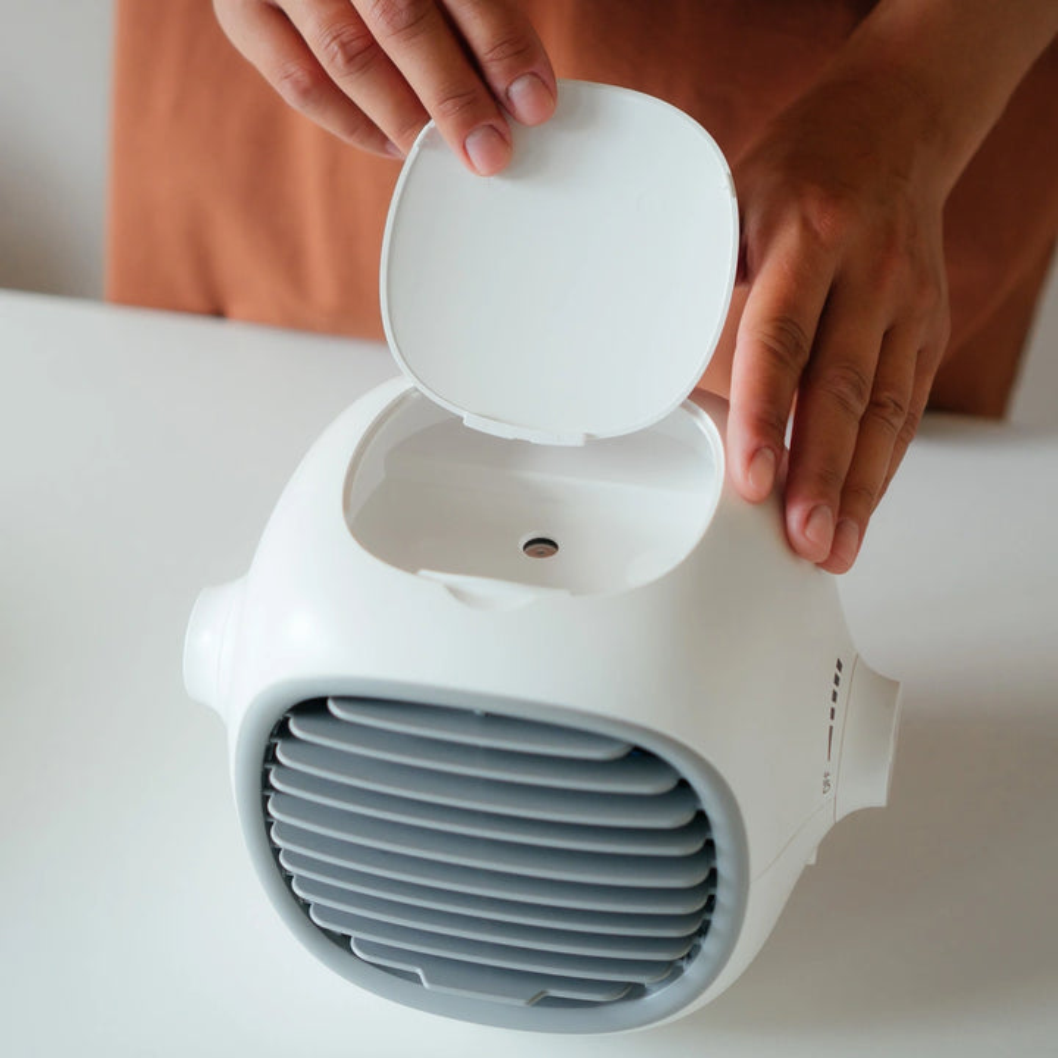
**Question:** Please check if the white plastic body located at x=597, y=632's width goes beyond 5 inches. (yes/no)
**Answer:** yes

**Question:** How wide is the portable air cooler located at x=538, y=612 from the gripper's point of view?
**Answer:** 7.0 inches

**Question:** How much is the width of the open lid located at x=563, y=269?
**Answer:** 4.2 inches

